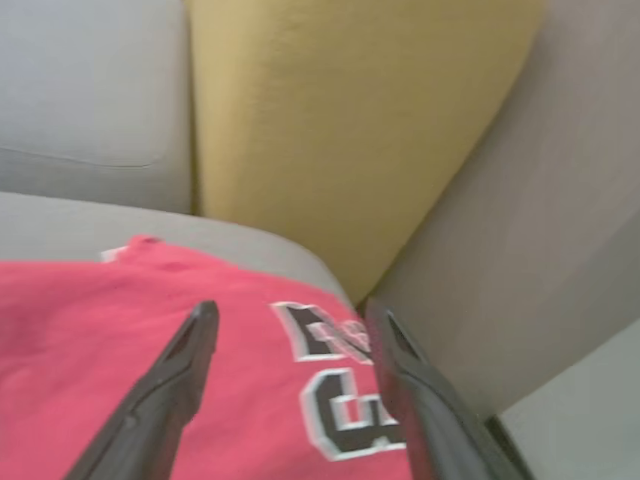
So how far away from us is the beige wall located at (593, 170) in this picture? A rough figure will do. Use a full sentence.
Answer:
The estimated depth of the beige wall located at (593, 170) from the camera is 39 cm.
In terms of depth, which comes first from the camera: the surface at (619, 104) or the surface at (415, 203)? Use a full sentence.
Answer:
Between the surface at (619, 104) and the surface at (415, 203), the one more in the foreground is the surface at (619, 104).
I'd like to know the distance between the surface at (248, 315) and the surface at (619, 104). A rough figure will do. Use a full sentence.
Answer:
A string stretched from the surface at (248, 315) to the surface at (619, 104) would measure 40 cm.
